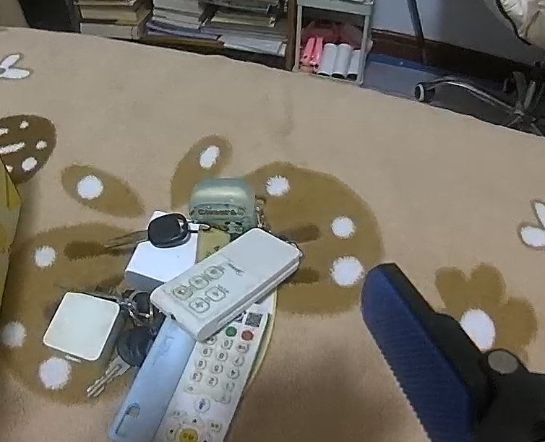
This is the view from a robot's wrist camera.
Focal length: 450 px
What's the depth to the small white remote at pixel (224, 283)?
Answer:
It's about 12.2 in away.
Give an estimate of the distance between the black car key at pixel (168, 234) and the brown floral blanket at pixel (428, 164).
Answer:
The distance is about 10.9 in.
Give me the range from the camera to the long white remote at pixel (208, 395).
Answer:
Maybe 10.8 in.
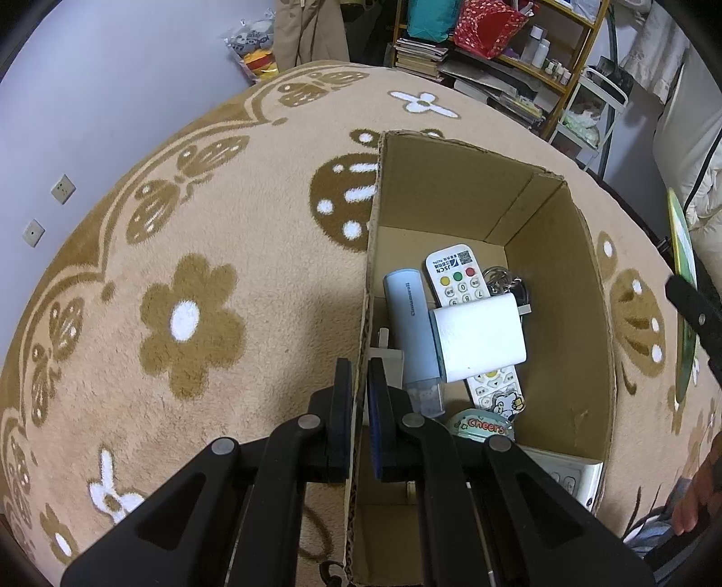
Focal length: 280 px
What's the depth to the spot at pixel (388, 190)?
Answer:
It's about 8.0 in away.
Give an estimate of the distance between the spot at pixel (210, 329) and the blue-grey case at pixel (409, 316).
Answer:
The distance is about 6.1 in.
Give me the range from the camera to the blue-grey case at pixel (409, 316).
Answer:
Maybe 7.4 in.
